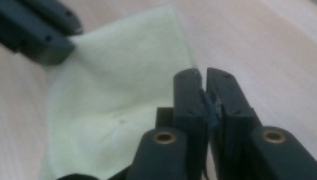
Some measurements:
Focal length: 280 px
Prompt: Where along the depth axis is the cloth located at (x=108, y=78), counting from the camera? Report lengths in centimeters. Round it. Leave out the unit.
Response: 13

Prompt: Estimate the true distance between pixel (x=144, y=163) and pixel (x=78, y=40). Report lengths in centimeters. Round it. Leave out the unit.
Response: 9

Prompt: I'd like the distance from the camera to pixel (x=279, y=167). Report lengths in centimeters. Round it. Leave out the unit.
Response: 6

Prompt: How far away from the viewer does pixel (x=16, y=112) sit? Report lengths in centimeters. Round it. Leave out the unit.
Response: 18

Prompt: Determine whether pixel (x=114, y=17) or pixel (x=82, y=74) is closer to the camera.
Response: pixel (x=82, y=74)

